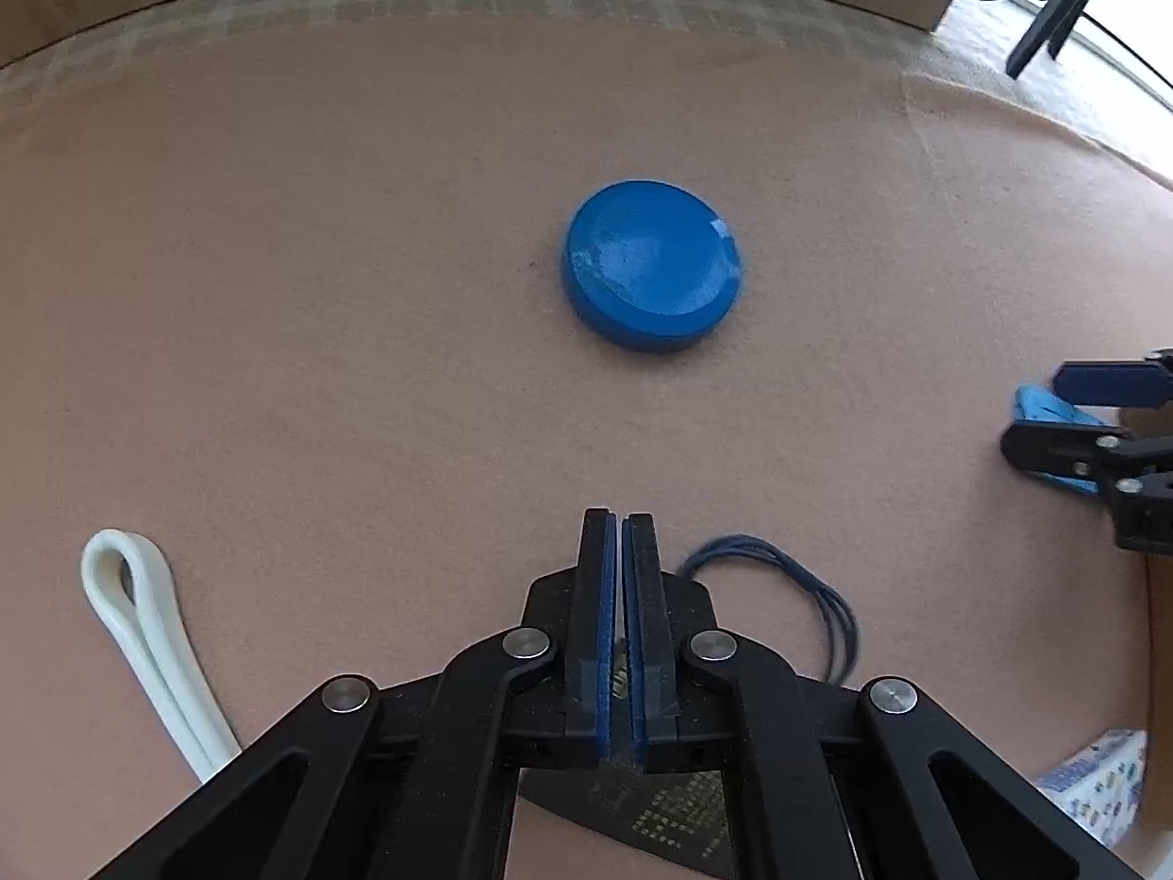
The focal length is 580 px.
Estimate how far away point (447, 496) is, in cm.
13.5
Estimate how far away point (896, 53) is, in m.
0.255
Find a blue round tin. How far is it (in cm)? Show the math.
Pixel: (653, 264)
Endpoints: (584, 202), (712, 330)
Size in the image = sqrt((712 - 584)**2 + (330 - 202)**2) = 181 px
True size ~ 5.0 cm
Depth = focal length * true size / size in the image = 580 * 5.0 / 181 = 16.0 cm
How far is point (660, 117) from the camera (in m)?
0.190
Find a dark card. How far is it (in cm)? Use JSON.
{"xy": [672, 817], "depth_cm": 11.8}
